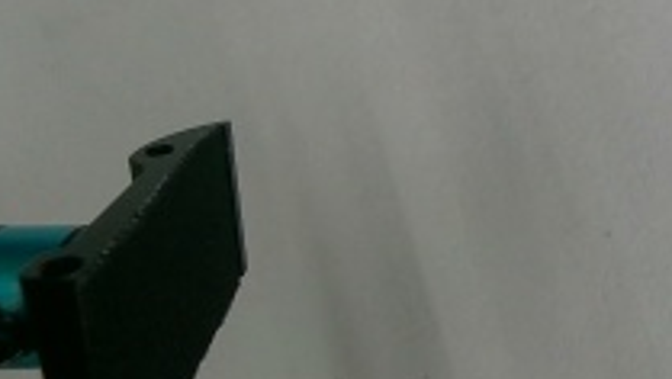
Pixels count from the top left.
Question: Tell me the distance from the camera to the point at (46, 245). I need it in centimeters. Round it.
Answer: 8 cm

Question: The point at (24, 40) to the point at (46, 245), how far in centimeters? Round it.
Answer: 12 cm

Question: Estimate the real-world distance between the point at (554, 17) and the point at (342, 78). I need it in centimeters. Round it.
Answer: 6 cm

